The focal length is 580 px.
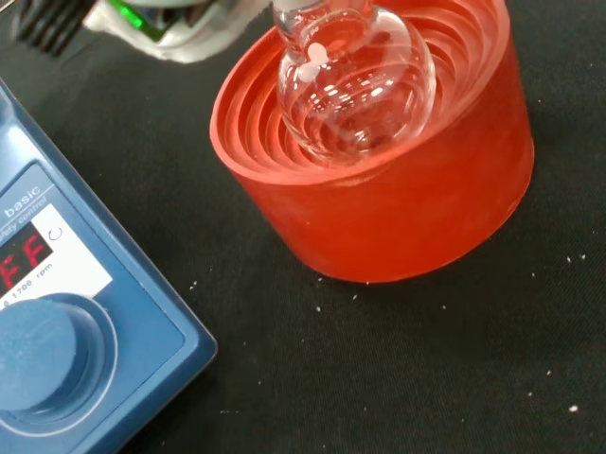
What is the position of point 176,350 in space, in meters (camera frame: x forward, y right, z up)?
(0.164, -0.036, -0.035)

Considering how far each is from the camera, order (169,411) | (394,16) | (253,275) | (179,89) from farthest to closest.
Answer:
(179,89)
(253,275)
(169,411)
(394,16)

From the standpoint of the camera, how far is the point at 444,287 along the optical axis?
0.561ft

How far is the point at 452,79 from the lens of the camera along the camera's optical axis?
6.84 inches

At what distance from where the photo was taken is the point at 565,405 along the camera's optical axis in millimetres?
138

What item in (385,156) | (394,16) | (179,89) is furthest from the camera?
(179,89)

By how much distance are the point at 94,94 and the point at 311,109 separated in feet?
0.748

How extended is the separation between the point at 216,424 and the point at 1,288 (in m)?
0.080

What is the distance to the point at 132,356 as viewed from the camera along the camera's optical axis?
6.49 inches

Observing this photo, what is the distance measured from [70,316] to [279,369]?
0.205ft

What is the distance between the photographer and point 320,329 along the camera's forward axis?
0.181 meters

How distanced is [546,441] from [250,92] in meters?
0.138

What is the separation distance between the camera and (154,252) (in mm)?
238

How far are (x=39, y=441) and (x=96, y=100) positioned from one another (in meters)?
0.236

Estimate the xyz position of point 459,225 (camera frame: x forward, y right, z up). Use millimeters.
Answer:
(166, 44, 1)

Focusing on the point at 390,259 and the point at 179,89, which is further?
the point at 179,89

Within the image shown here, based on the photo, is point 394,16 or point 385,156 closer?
point 385,156

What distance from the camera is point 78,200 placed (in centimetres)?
19.0

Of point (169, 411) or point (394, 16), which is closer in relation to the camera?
point (394, 16)

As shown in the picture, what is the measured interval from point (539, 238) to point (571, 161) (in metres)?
0.030

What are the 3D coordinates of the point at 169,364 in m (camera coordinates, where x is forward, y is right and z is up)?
(0.163, -0.038, -0.038)

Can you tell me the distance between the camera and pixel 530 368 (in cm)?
14.7

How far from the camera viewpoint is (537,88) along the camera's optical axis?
0.203m
